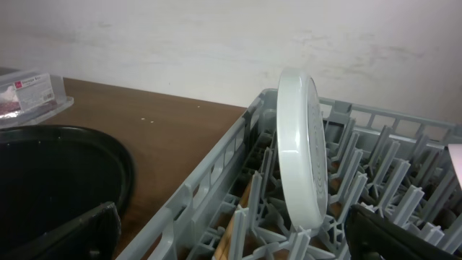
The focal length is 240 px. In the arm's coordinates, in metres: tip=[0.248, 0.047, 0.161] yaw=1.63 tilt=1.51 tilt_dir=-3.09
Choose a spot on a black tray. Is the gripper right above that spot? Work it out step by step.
Black tray: pixel (68, 170)
Spot straight below the gripper: below the image
Offset right in the image ≈ -0.242 m
Offset up in the image ≈ 0.223 m
Image right, in the arm's axes = (cos(yaw), sin(yaw)) = (cos(1.63), sin(1.63)) = (-0.059, 0.998)
Image up, in the arm's axes = (-sin(yaw), cos(yaw)) = (-0.998, -0.059)
Move = offset right × image right + offset up × image up = -0.242 × (-0.059, 0.998) + 0.223 × (-0.998, -0.059) = (-0.208, -0.255) m
Target = tip + move = (0.248, 0.047) + (-0.208, -0.255) = (0.040, -0.208) m
Distance to move = √((-0.208)² + (-0.255)²) = 0.329 m
Lined up (within 0.02 m)? 0.329 ≥ 0.02, so no
